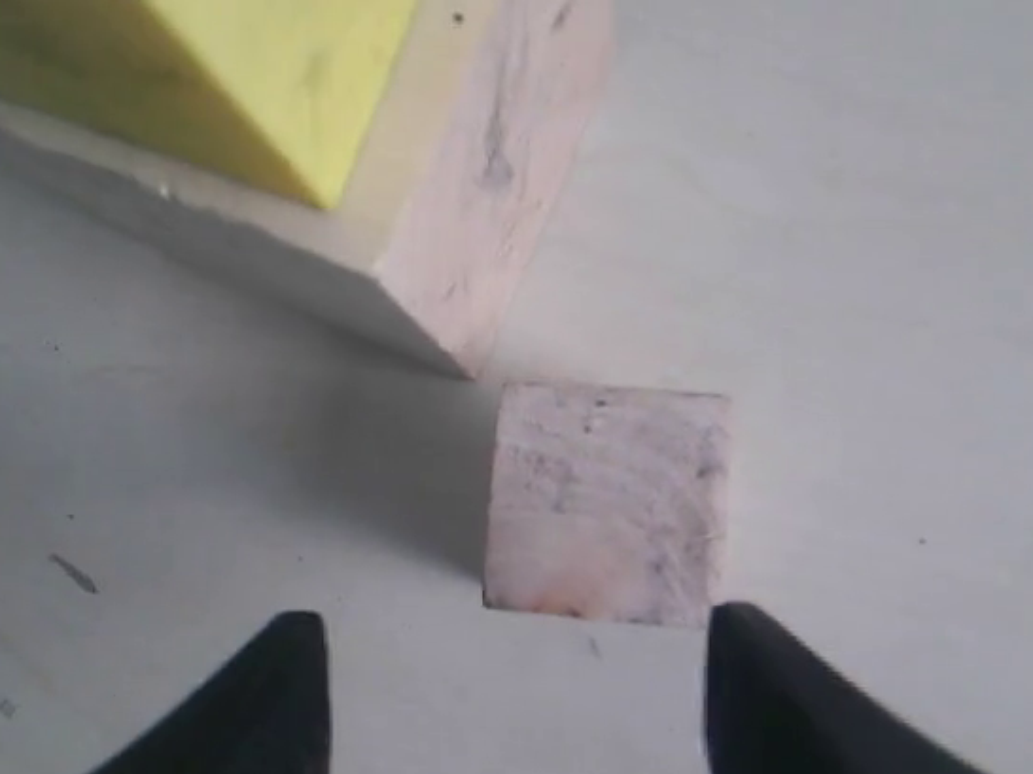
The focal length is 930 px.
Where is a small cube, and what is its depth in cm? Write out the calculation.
Position in the image: (608, 504)
Edge pixels: (491, 494), (723, 512)
Span in pixels = sqrt((723 - 491)^2 + (512 - 494)^2) = 233 px
Physical span: about 3.8 cm
Depth = focal length * physical span / span in pixels = 930 * 3.8 / 233 = 15.2 cm
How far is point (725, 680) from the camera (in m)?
0.105
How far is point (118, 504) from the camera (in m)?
0.211
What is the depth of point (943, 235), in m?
0.192
